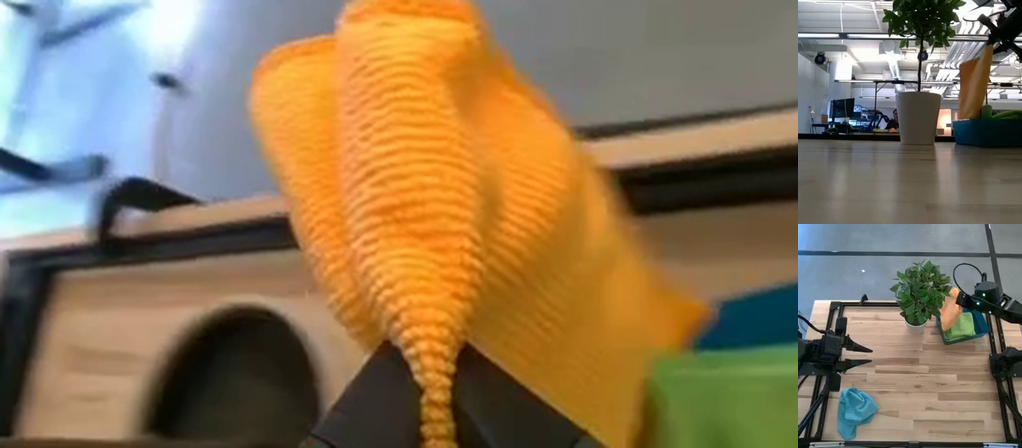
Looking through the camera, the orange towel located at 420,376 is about 0.090 metres away.
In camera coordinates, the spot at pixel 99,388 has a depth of 0.598 metres.
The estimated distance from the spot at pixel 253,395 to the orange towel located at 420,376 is 0.253 metres.
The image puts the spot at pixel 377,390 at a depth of 0.086 metres.
